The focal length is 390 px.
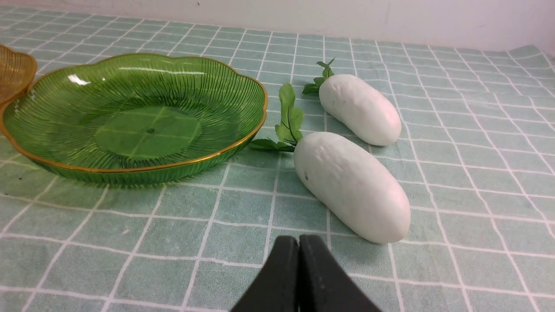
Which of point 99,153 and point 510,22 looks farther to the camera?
point 510,22

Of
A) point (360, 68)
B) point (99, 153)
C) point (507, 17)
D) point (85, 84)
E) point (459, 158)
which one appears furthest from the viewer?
point (507, 17)

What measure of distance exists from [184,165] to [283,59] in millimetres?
369

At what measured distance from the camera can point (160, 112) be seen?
461 mm

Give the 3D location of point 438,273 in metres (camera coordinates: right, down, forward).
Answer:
(0.114, 0.083, 0.295)

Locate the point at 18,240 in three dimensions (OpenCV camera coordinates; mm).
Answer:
(-196, 57, 290)

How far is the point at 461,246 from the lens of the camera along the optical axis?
0.32 m

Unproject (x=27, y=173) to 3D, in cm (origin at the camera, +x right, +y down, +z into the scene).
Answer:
(-23.0, 0.9, 35.1)

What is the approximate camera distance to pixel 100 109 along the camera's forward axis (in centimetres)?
44.9

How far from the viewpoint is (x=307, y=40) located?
28.18 inches

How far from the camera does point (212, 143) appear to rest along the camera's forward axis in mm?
415

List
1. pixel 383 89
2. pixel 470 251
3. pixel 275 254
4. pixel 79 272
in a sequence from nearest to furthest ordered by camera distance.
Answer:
pixel 275 254 → pixel 79 272 → pixel 470 251 → pixel 383 89

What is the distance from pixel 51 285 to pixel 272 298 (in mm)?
241

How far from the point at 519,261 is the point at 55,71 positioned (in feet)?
1.60

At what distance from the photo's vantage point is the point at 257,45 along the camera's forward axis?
68.2 centimetres

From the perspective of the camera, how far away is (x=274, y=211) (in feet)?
1.11

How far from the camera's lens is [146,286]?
26.6cm

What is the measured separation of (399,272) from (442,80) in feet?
1.31

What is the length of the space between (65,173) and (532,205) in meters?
0.41

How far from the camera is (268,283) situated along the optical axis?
87 mm

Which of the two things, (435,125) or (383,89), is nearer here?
(435,125)

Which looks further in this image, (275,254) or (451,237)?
(451,237)

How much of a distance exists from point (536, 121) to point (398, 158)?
226 mm
